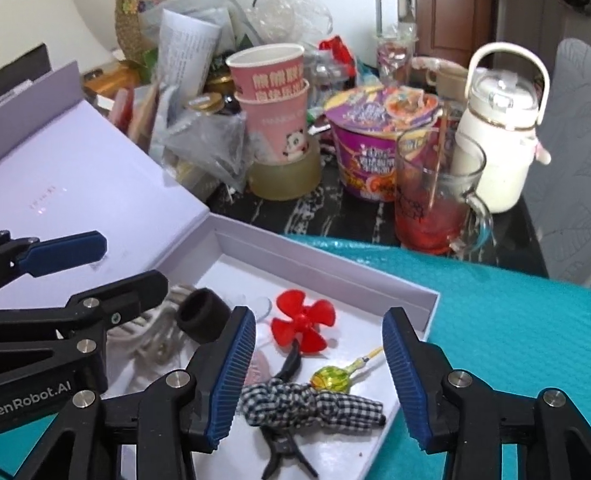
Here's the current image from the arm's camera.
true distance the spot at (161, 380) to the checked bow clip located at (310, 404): 14.2 cm
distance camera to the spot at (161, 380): 7.9 cm
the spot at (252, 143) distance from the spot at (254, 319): 27.9 cm
